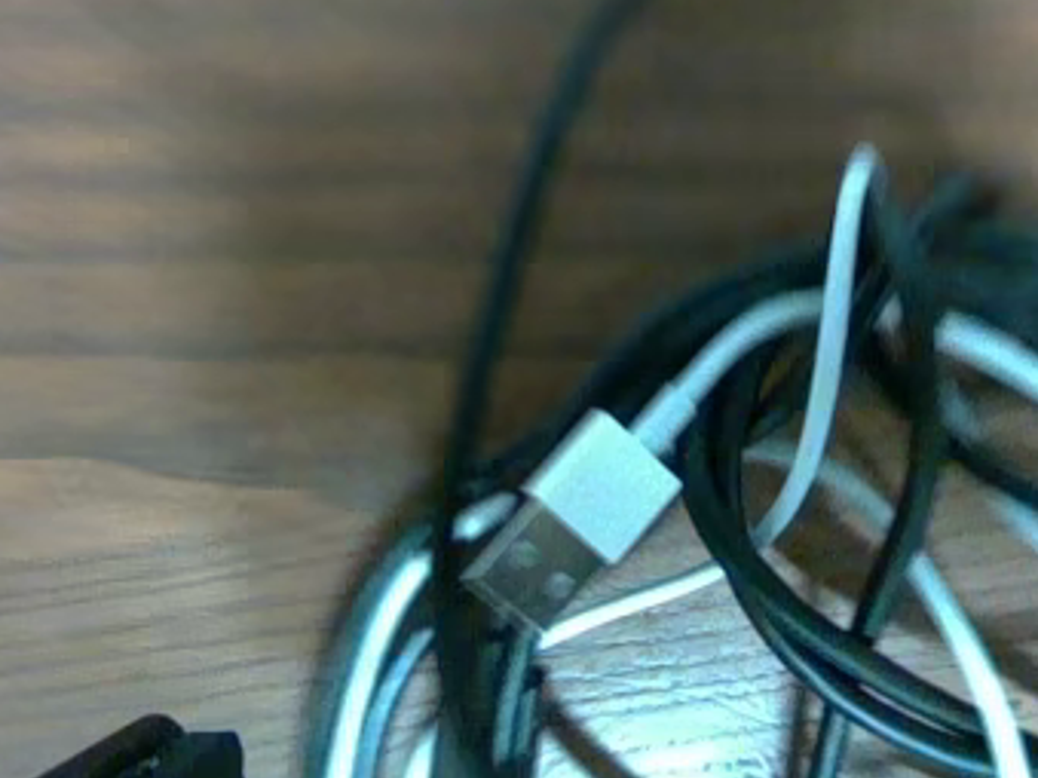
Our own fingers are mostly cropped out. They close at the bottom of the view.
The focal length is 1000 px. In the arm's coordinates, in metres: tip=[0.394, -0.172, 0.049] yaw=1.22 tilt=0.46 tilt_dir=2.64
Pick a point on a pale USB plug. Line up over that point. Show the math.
Pale USB plug: at (601, 488)
Going straight down, the gripper lands at: (614, 648)
Gap right in the image ≈ -0.003 m
Gap up in the image ≈ 0.026 m
Image right, in the arm's axes = (cos(yaw), sin(yaw)) = (cos(1.22), sin(1.22)) = (0.344, 0.939)
Image up, in the arm's axes = (-sin(yaw), cos(yaw)) = (-0.939, 0.344)
Move = gap right × image right + gap up × image up = -0.003 × (0.344, 0.939) + 0.026 × (-0.939, 0.344) = (-0.025, 0.006) m
Goal = tip + move = (0.394, -0.172) + (-0.025, 0.006) = (0.369, -0.166) m
Distance to move = √((-0.025)² + 0.006²) = 0.026 m
Lined up to begin with (within 0.02 m)? 0.026 ≥ 0.02, so no
